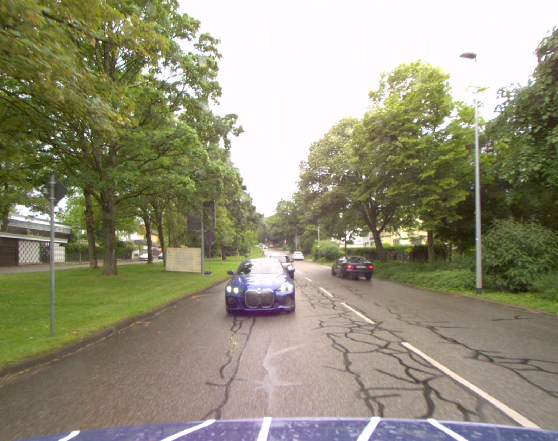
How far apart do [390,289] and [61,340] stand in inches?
495

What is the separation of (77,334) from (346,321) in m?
5.95

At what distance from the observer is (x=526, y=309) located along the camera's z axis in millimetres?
8966

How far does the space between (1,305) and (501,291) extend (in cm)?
1642

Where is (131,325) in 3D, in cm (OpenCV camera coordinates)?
(-357, 252, 736)

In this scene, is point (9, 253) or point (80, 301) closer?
point (80, 301)

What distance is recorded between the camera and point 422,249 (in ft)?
83.7

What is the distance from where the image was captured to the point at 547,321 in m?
7.69

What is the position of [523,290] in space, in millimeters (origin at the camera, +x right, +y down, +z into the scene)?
(8383, 2430, 11113)

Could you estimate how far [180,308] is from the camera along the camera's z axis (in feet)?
33.9

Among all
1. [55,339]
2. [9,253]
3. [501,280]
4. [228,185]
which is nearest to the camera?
[55,339]

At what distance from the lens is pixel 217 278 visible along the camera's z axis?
1985 centimetres

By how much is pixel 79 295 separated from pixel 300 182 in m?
18.4

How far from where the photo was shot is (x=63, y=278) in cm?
1600

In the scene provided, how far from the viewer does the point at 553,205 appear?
15.0 metres

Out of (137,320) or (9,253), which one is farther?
(9,253)

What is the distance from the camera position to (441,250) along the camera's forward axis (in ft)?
75.0

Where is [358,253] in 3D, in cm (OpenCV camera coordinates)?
(1041, 446, 4247)

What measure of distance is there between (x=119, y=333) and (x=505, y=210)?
18405 mm

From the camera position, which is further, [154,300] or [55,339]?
[154,300]

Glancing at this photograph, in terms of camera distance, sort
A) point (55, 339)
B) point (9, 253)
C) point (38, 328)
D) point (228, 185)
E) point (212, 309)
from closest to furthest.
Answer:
point (55, 339) < point (38, 328) < point (212, 309) < point (228, 185) < point (9, 253)

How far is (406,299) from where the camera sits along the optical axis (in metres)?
11.2

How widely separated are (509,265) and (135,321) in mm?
12447
